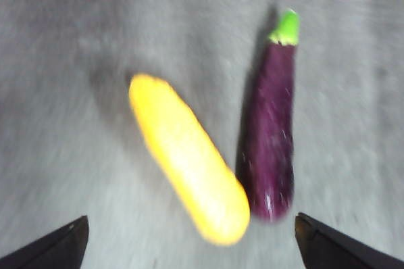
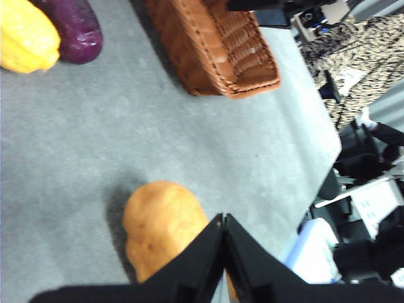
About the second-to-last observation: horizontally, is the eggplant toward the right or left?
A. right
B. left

A

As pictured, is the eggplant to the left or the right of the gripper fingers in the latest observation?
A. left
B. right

A

